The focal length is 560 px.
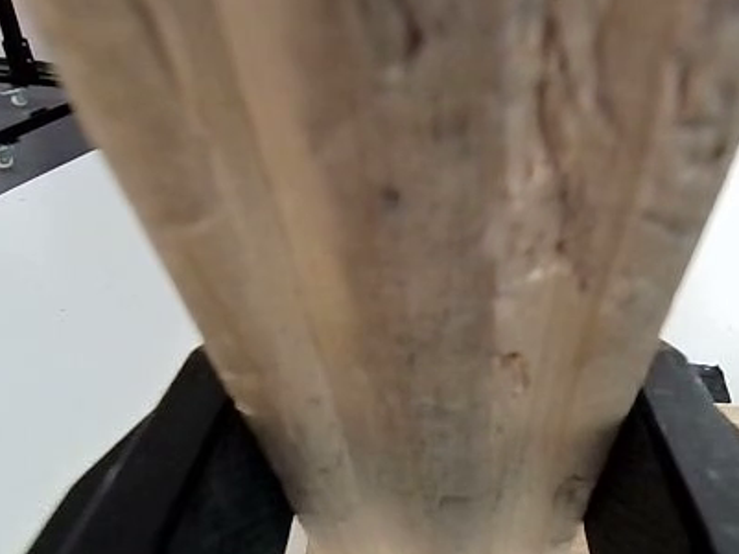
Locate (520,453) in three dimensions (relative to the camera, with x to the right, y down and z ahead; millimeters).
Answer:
(17, 20, 60)

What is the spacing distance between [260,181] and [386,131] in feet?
0.038

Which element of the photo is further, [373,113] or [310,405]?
[310,405]

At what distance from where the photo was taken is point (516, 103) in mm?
39

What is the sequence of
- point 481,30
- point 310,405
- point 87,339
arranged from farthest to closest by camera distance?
point 87,339, point 310,405, point 481,30

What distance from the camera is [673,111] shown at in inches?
1.56

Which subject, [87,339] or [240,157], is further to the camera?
[87,339]

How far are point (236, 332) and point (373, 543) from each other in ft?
0.125

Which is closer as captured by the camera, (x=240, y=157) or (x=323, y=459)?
(x=240, y=157)

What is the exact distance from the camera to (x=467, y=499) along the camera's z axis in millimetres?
64

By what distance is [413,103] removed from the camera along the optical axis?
39 millimetres

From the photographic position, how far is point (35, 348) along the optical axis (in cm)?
30.8

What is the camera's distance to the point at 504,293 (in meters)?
0.048

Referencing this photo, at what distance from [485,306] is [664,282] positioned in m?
0.018

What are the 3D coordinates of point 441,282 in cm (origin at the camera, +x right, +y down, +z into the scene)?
(0.6, 0.0, 4.8)

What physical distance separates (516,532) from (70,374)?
276mm

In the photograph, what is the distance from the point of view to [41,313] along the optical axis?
1.086 feet

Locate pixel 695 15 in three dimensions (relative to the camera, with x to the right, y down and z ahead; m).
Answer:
(0.022, -0.018, 0.036)

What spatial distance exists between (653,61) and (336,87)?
0.074 ft

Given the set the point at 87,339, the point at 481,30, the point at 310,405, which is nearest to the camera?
the point at 481,30

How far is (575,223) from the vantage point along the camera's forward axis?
1.77 inches

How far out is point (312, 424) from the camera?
6.3 cm

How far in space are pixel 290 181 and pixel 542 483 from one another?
0.046 m
